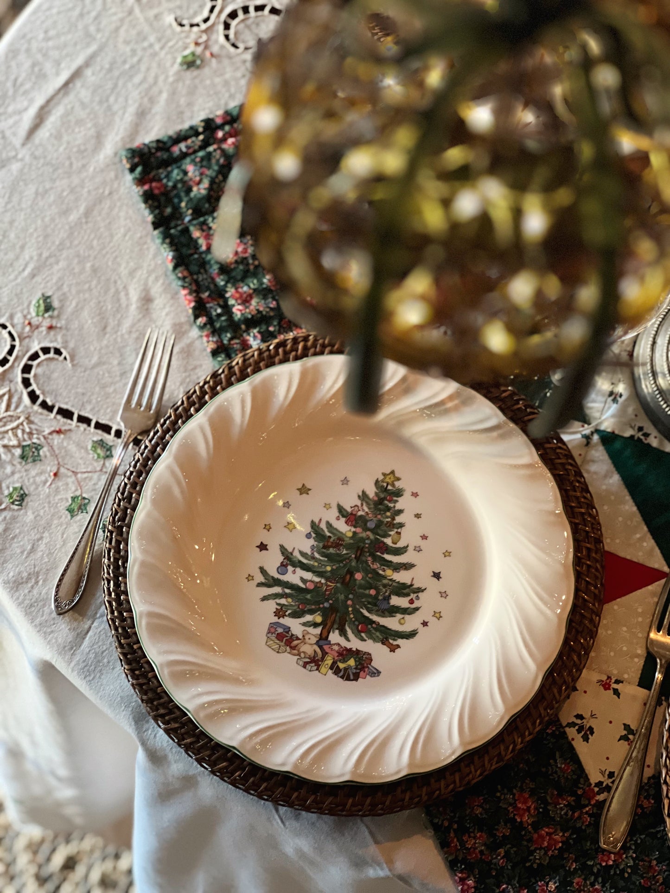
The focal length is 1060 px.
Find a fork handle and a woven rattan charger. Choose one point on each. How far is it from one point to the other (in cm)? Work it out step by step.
Fork handle: pixel (86, 542), depth ≈ 71.2 cm
Woven rattan charger: pixel (353, 792), depth ≈ 63.0 cm
Difference across the image ≈ 22.7 cm
Depth difference = 71.2 − 63.0 = 8.2 cm
Straight-line distance = √(difference across the image² + depth difference²) = √(22.7² + 8.2²) = 24.1 cm
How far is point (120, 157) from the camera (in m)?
0.838
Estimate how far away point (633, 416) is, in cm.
75.3
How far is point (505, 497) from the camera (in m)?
0.691
